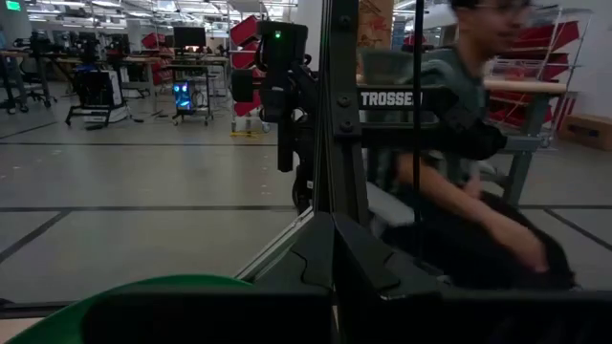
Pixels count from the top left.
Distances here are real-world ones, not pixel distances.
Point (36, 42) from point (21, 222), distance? 128.4 inches
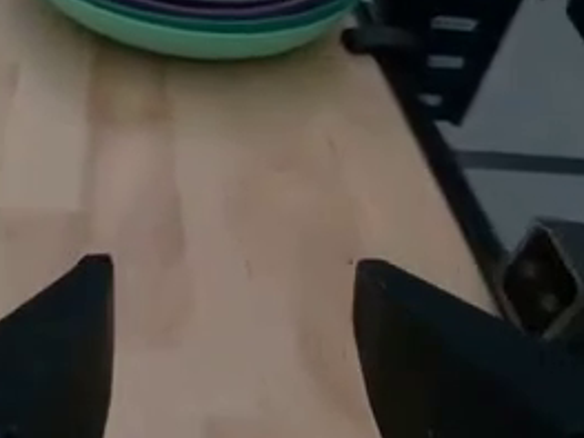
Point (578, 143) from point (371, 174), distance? 74.5 inches
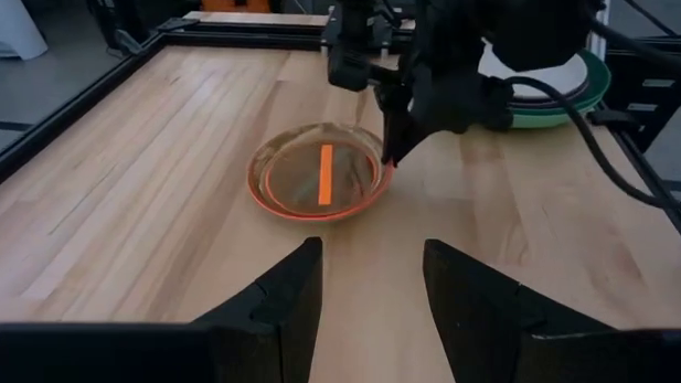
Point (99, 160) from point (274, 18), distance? 20.0 inches
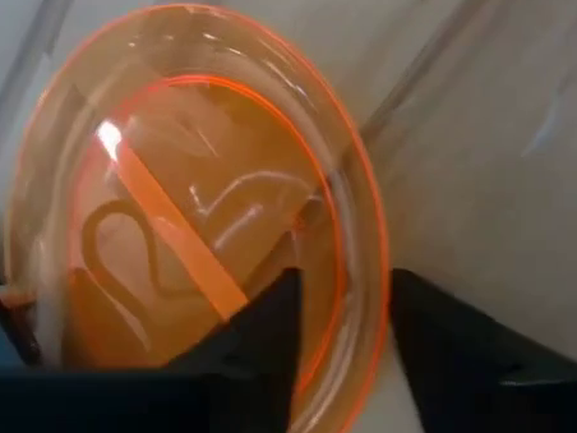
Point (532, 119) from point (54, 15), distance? 6.2 inches
